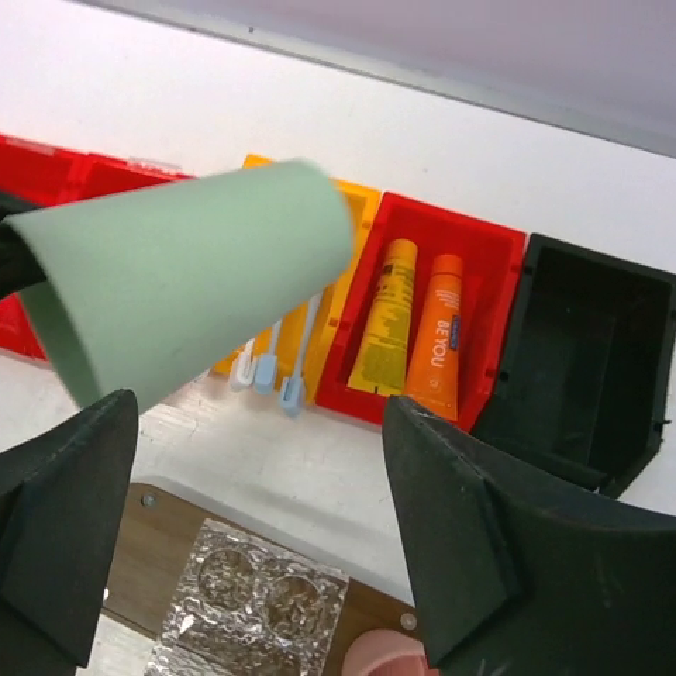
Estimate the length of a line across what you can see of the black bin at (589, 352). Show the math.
Real size ~ 12.0 cm
Edge pixels: (505, 343), (666, 392)
Size in pixels = sqrt((666 - 505)**2 + (392 - 343)**2) = 168 px
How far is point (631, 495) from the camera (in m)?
0.452
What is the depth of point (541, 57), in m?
0.542
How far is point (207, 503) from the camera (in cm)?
46.7
